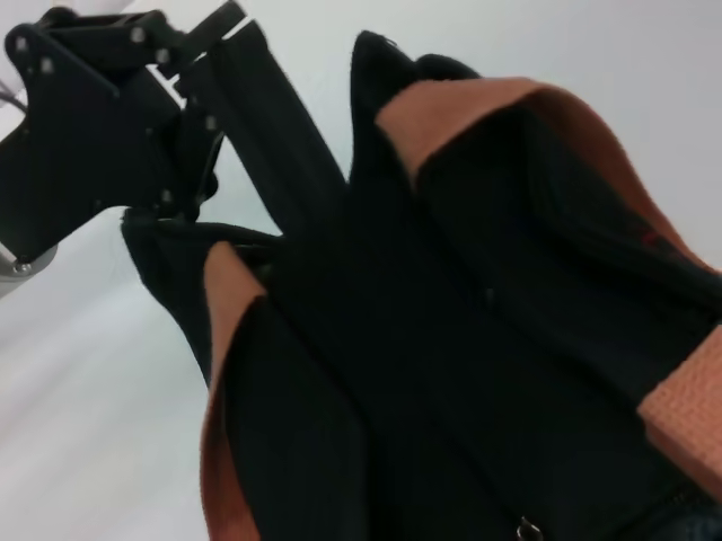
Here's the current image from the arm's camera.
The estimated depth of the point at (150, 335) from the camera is 454 mm.
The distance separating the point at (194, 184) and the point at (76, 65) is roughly 56 mm.
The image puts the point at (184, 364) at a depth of 432 mm.
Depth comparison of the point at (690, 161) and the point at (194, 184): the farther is the point at (690, 161).
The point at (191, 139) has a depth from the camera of 247 mm.
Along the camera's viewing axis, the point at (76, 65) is 233 mm out.
